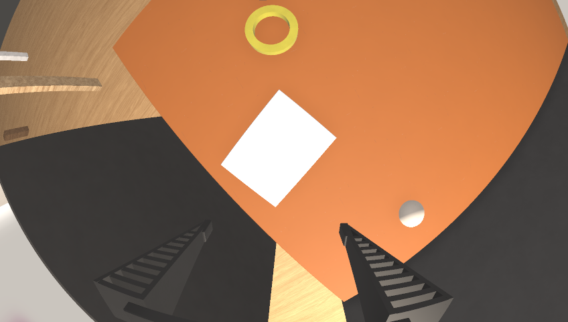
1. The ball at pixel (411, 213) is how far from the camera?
44.5 centimetres
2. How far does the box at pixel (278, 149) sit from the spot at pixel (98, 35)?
197.3 centimetres
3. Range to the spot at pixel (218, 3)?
40.3 centimetres
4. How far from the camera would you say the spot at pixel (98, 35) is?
116.1 centimetres
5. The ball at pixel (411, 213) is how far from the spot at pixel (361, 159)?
17.6 centimetres
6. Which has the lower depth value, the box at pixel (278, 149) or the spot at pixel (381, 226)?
the box at pixel (278, 149)
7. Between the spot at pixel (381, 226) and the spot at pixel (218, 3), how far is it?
67.5 centimetres
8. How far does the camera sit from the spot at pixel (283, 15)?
38.8 centimetres
